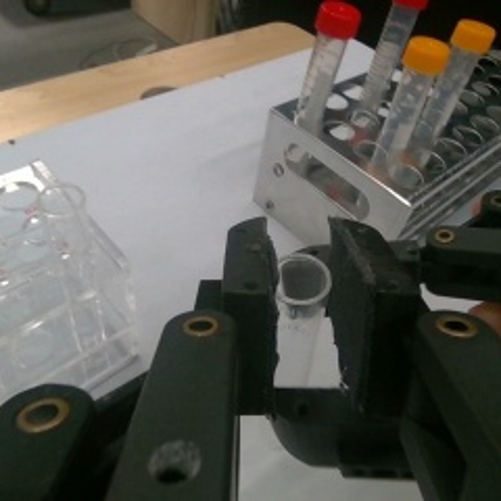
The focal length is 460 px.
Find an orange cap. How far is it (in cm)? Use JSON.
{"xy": [426, 57], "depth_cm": 22.1}
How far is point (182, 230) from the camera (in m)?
0.29
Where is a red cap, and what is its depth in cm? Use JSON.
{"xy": [337, 24], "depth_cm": 22.3}
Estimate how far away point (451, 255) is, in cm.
12.2
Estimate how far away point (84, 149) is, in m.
0.33
